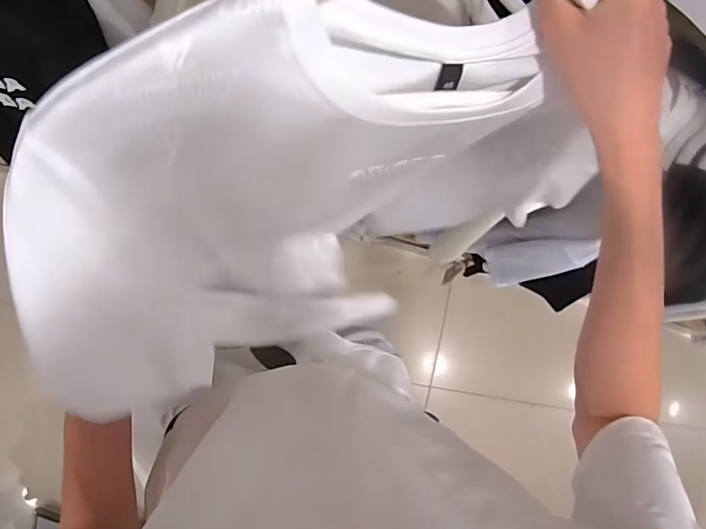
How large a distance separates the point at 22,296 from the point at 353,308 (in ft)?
1.489

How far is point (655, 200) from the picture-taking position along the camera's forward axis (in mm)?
271

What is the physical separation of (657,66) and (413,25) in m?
0.141

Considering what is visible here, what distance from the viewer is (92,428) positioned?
1.070 ft

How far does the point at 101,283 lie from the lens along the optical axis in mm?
265

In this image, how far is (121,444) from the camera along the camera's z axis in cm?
35.4

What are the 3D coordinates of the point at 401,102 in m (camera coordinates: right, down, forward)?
(0.026, -0.084, 0.256)

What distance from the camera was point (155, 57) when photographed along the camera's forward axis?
18.2 cm

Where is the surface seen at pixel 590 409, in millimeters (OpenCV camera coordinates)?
(193, 110, 366)

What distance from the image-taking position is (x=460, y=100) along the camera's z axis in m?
0.269

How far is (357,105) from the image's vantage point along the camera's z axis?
0.800 feet

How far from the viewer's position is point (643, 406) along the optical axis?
0.329 m

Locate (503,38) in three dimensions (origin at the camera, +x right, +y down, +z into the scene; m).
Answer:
(0.086, -0.128, 0.259)

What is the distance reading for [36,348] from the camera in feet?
0.849
